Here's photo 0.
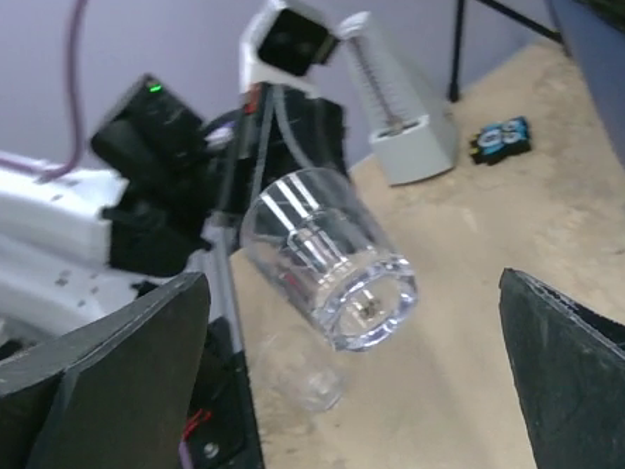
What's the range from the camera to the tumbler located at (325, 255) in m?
0.235 meters.
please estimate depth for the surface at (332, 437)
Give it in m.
I'd estimate 0.509 meters.
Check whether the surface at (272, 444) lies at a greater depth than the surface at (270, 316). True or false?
False.
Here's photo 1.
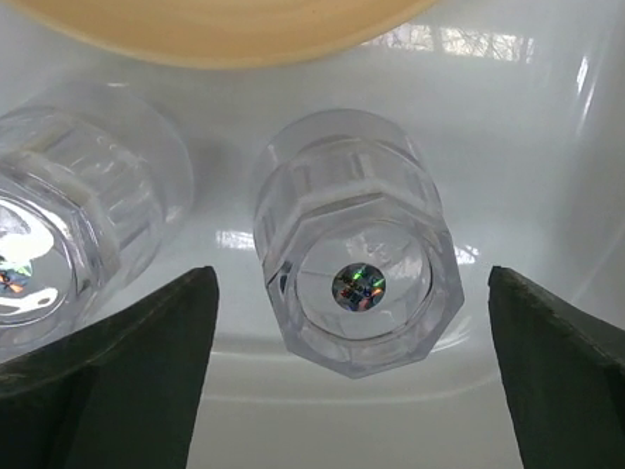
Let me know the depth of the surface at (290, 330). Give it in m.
Roughly 0.135 meters.
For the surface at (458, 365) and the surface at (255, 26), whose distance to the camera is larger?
The surface at (458, 365) is deeper.
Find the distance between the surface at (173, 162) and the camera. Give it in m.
Its depth is about 0.180 meters.
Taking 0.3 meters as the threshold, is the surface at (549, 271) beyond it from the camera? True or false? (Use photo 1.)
False.
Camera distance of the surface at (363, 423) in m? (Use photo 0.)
The surface at (363, 423) sits about 0.501 meters away.
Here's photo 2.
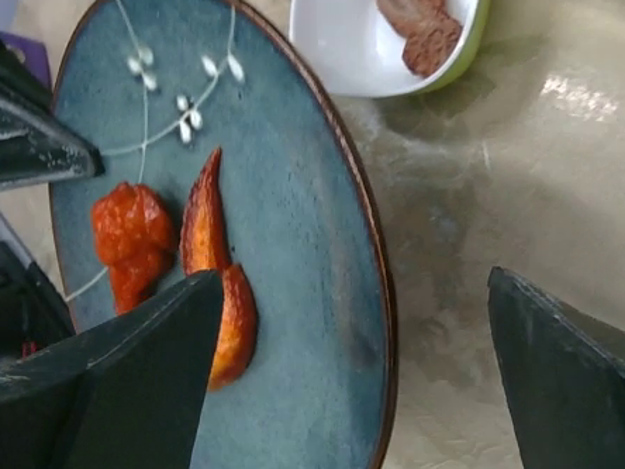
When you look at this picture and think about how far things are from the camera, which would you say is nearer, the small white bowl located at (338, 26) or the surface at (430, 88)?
The surface at (430, 88) is closer to the camera.
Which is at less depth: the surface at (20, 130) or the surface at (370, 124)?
Closer: the surface at (20, 130)
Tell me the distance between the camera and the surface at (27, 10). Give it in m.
Roughly 0.594 meters.
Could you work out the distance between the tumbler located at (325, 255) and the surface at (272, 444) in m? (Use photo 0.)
Just about 0.369 meters.
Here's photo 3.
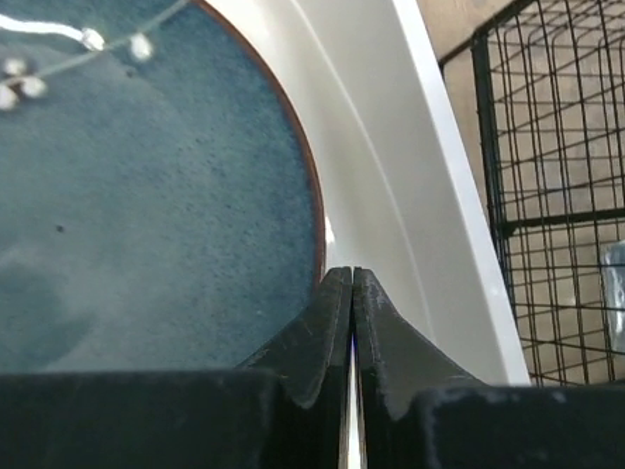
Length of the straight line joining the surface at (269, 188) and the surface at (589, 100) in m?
About 0.193 meters apart.
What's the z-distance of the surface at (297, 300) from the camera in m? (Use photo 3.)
It's about 0.202 meters away.
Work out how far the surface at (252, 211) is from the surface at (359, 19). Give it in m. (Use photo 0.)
Just about 0.415 meters.
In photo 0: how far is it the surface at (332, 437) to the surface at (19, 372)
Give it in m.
It comes to 0.460 meters.
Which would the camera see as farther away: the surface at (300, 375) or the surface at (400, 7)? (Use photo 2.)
The surface at (400, 7) lies farther out.
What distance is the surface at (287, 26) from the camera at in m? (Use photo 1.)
Somewhere near 0.160 meters.
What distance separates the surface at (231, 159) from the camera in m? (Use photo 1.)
0.191 meters, roughly.
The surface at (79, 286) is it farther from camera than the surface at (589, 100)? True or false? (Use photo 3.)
False.
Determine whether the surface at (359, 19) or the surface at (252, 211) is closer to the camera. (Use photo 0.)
Looks like the surface at (252, 211).
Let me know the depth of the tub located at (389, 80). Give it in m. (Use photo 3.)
Somewhere near 0.212 meters.
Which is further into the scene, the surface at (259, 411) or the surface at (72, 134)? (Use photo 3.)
It's the surface at (72, 134).
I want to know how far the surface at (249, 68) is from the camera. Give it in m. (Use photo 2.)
I'd say 0.168 meters.
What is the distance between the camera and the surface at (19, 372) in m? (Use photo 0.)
The camera is 0.084 meters from the surface at (19, 372).
